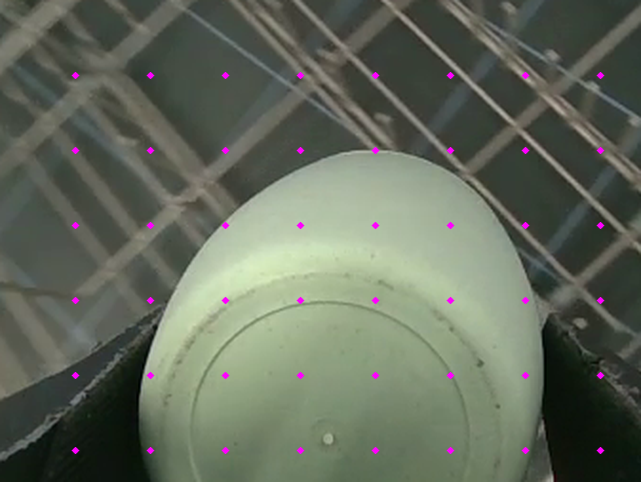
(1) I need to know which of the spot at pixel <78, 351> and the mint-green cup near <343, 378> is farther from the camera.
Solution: the spot at pixel <78, 351>
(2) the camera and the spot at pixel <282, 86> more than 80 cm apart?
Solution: no
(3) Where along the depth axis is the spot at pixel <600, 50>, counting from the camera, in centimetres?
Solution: 44 cm
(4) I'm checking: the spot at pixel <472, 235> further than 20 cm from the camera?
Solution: no
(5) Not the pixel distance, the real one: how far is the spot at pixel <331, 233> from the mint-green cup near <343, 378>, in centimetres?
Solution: 2 cm
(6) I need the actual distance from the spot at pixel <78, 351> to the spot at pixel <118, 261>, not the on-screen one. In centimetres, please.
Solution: 6 cm
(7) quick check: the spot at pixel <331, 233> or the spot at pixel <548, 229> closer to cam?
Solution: the spot at pixel <331, 233>
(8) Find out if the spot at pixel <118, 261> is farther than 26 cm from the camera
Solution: yes
